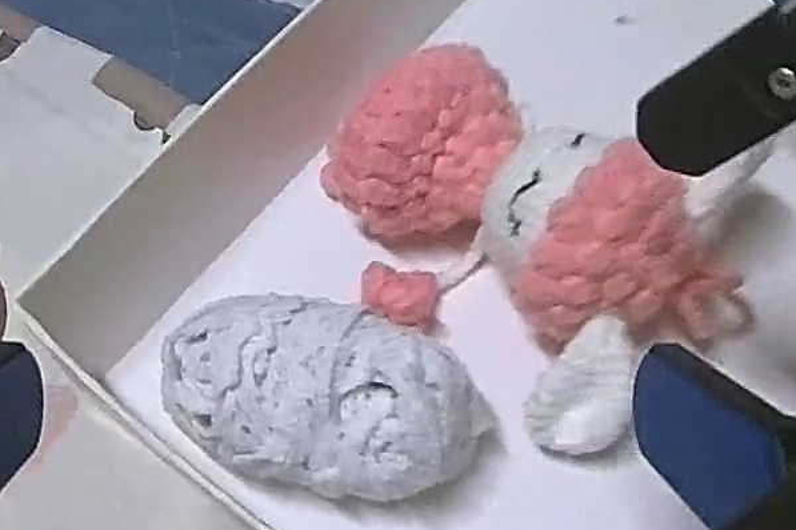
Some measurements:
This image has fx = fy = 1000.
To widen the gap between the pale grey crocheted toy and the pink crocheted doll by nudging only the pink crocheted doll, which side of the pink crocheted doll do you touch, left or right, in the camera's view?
Left.

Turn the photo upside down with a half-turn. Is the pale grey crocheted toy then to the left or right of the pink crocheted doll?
Right.

